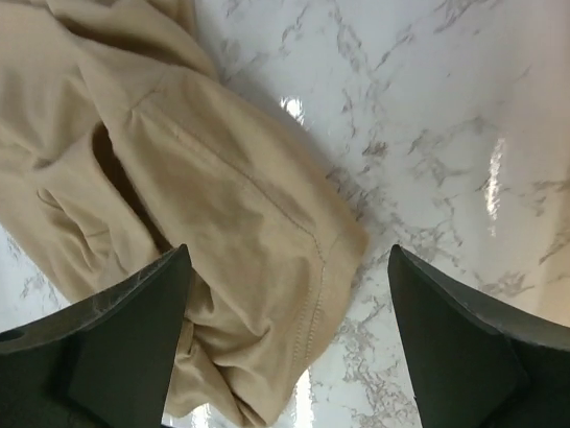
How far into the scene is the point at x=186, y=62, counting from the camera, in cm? 21.7 centimeters
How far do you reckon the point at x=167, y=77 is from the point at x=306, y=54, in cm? 7.1 centimeters
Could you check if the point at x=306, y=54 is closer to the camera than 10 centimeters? nope
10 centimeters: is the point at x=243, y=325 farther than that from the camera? yep
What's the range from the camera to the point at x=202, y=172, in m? 0.214 meters
